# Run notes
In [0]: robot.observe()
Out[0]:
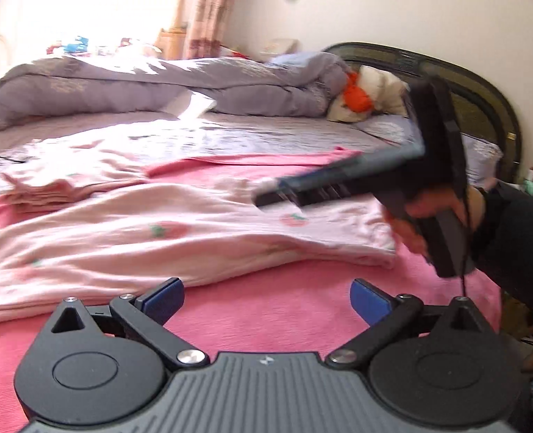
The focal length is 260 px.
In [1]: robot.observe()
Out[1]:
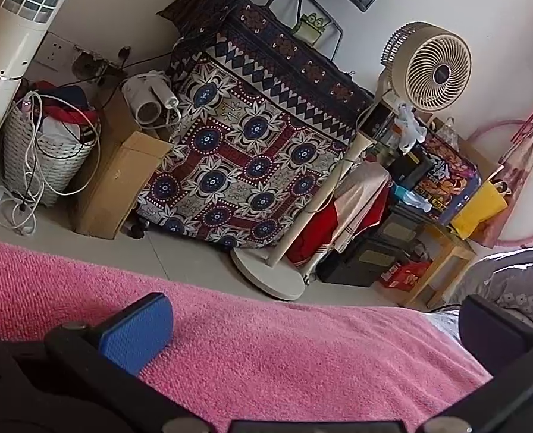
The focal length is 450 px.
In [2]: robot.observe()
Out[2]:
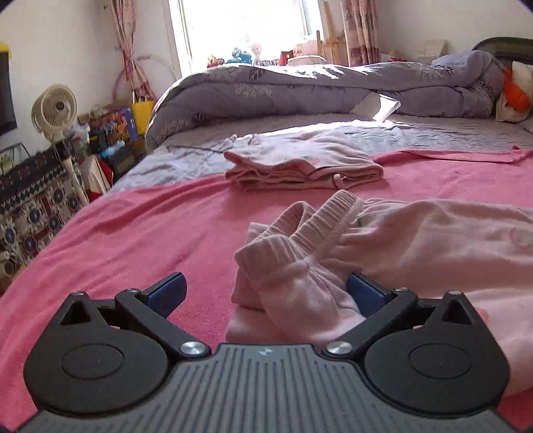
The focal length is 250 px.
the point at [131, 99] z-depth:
192.9 cm
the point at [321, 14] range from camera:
189.1 cm
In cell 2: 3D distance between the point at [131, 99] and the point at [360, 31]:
230.8 cm
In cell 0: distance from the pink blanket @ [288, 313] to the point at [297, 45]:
211.3 cm
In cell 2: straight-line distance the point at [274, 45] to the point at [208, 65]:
85.0 cm
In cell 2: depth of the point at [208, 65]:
262.0 cm
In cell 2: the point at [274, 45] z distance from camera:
258.7 cm
